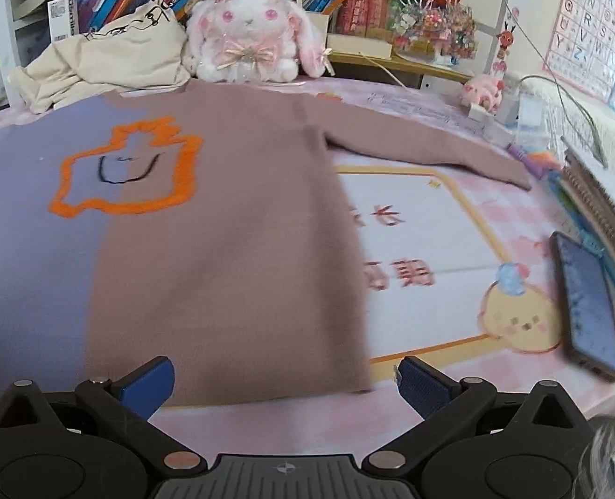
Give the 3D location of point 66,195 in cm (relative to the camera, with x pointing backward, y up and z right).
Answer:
(-24.7, 5.1, -20.6)

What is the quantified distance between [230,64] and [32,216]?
36.1 centimetres

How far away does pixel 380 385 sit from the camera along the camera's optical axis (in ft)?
0.58

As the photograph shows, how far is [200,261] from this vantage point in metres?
0.21

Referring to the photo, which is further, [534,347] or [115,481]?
[534,347]

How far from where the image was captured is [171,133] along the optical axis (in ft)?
1.11

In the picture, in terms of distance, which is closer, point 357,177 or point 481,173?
point 357,177

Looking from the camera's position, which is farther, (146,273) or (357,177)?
(357,177)

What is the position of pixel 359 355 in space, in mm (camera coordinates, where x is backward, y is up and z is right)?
(-180, -56, 29)

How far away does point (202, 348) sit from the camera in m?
0.17

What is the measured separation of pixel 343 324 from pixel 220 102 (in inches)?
13.06

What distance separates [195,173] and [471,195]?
0.27 meters

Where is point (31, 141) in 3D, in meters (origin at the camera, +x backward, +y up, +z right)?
(-0.307, 0.139, -0.325)

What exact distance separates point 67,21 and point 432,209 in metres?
0.63

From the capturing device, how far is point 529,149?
448 millimetres

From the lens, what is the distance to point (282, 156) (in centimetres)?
31.4

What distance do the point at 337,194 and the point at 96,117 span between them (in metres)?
0.32

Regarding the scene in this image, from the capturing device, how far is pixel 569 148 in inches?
15.05

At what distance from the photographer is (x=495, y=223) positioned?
305 millimetres

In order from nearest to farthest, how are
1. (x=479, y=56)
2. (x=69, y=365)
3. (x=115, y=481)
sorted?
(x=115, y=481) < (x=69, y=365) < (x=479, y=56)

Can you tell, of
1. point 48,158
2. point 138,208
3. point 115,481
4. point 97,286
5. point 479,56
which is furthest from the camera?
point 479,56

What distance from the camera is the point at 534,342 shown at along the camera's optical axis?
0.21 meters

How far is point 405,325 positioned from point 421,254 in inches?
2.78
